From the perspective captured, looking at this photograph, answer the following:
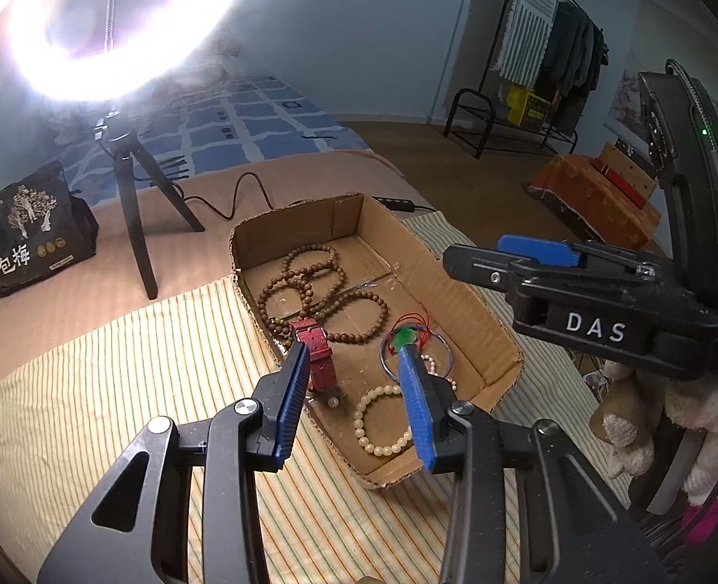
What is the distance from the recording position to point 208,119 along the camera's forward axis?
64.4 cm

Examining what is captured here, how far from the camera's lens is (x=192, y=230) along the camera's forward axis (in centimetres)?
34.8

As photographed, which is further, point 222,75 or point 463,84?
point 463,84

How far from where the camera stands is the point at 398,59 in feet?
4.49

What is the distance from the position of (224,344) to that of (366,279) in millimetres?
166

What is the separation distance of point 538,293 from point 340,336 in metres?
0.21

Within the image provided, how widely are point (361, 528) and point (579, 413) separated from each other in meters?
0.28

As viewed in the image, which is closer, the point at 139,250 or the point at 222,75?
the point at 139,250

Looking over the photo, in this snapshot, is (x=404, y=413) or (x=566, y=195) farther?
(x=566, y=195)

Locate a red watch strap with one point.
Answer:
[314, 358]

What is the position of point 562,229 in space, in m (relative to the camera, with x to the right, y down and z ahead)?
(1.060, -0.309, 1.238)

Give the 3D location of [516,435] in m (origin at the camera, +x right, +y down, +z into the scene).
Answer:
(0.046, 0.043, 0.071)

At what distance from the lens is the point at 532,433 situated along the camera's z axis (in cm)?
6.9

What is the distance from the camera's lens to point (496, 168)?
1.53 meters

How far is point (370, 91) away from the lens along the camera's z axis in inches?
58.84

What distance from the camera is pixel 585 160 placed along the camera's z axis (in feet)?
4.12

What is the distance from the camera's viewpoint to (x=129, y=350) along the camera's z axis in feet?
0.73

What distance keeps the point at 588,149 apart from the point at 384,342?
121.64 inches
